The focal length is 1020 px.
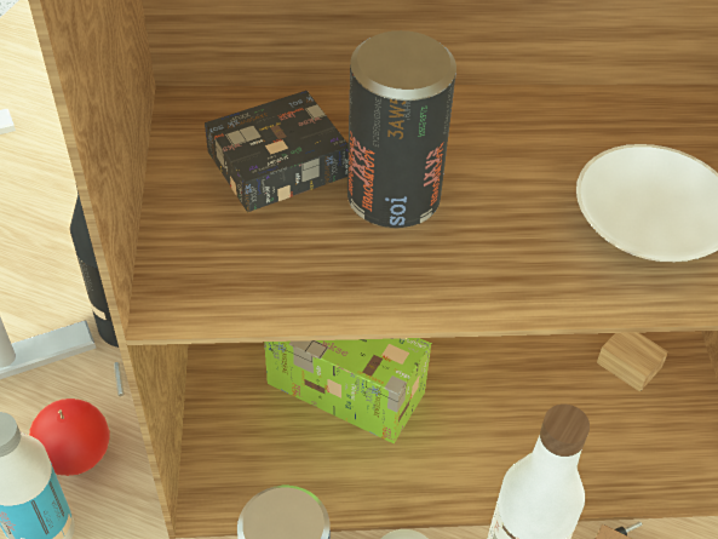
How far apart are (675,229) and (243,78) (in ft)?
1.127

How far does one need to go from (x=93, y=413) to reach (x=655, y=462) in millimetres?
491

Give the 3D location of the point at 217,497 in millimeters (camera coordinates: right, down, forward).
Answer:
(-120, 193, 869)

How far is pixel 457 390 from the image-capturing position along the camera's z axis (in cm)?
94.6

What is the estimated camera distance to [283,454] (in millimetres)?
898

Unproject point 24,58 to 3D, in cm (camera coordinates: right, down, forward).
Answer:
(-40.0, -25.2, 124.9)

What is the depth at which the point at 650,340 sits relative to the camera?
95.8cm

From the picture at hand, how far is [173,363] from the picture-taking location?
0.865m

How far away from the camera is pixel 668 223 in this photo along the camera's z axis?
715 millimetres

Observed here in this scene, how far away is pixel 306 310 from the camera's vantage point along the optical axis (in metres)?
0.661

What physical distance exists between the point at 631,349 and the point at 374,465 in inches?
10.50

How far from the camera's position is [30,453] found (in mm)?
755

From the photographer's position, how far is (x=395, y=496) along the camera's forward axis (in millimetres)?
874

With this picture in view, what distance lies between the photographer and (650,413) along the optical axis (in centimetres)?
93.4

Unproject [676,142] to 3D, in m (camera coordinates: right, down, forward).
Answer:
(0.242, -0.097, 0.776)
